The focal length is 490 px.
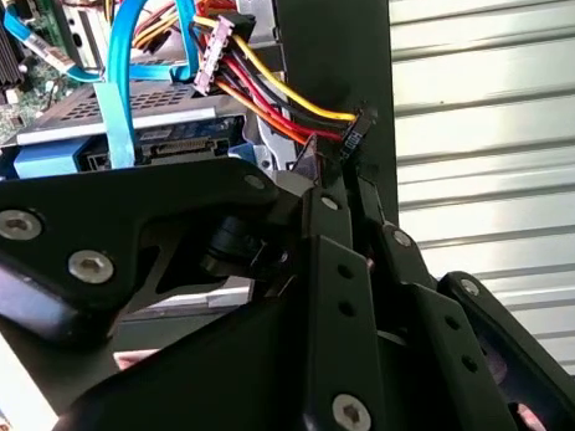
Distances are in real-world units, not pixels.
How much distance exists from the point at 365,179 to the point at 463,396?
8.8cm

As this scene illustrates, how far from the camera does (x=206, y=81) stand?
6.66 inches

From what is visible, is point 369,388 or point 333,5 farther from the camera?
point 333,5

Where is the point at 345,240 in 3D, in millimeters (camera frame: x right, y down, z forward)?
(13, 6, 113)

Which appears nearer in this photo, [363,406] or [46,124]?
[363,406]

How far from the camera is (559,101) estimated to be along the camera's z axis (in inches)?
13.84

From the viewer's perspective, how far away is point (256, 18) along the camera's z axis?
16.6 cm

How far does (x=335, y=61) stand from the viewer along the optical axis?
16.8 centimetres

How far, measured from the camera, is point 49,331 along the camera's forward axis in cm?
7.0

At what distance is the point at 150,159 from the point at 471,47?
0.794 feet

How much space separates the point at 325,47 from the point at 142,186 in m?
0.097

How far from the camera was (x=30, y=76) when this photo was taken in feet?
1.108

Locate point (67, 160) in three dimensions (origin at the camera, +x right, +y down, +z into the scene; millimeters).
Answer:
(-93, -23, 208)

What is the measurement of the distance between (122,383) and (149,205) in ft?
0.119

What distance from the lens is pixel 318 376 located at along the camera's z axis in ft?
0.223

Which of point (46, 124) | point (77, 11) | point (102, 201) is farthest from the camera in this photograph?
point (77, 11)

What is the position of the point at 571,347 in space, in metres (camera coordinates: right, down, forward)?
(0.278, 0.129, 0.471)

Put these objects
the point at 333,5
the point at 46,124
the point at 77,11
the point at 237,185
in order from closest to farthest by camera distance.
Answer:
the point at 237,185 < the point at 333,5 < the point at 46,124 < the point at 77,11

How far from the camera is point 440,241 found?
419 millimetres

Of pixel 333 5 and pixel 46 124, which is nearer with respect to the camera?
pixel 333 5

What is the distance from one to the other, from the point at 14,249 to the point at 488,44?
0.341m

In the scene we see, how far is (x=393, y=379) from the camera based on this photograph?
84 millimetres

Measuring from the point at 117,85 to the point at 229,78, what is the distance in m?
0.037
